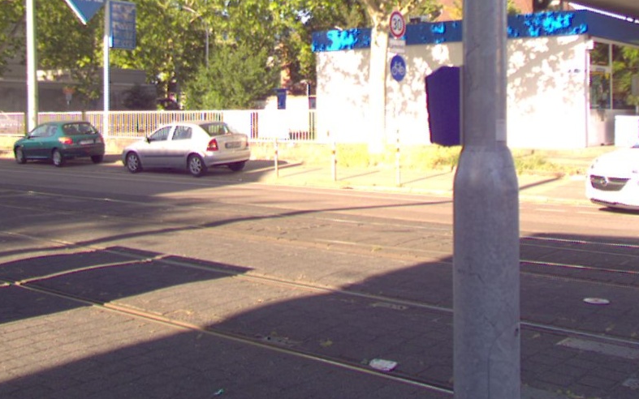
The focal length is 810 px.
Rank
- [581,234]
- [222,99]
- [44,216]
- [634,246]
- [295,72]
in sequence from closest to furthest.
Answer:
[634,246], [581,234], [44,216], [222,99], [295,72]

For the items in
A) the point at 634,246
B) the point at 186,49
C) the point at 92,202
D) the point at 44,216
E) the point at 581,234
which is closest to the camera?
the point at 634,246

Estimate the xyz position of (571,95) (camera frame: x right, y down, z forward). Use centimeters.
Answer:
(711, -291, 2330)

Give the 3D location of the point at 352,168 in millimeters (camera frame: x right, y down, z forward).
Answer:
(856, -820, 21492)

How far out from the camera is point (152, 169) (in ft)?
73.2

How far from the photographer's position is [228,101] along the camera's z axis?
3237cm

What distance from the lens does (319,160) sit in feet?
74.0

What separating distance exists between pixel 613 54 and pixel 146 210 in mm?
17748

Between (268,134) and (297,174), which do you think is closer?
(297,174)

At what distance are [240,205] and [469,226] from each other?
3741 millimetres

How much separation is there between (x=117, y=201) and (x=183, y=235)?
4.26 meters

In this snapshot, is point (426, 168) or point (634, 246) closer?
point (634, 246)

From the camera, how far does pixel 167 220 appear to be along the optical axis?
10684 millimetres

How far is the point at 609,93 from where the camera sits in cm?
2554

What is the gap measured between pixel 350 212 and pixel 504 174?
327 inches

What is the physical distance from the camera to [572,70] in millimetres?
23203

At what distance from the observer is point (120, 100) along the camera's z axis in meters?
55.7

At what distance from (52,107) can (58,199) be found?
40214 mm

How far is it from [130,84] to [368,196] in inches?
1748

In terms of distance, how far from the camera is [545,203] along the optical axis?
1503cm

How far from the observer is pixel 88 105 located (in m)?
53.6

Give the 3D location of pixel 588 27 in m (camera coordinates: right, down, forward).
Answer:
(7.49, -4.70, 22.76)
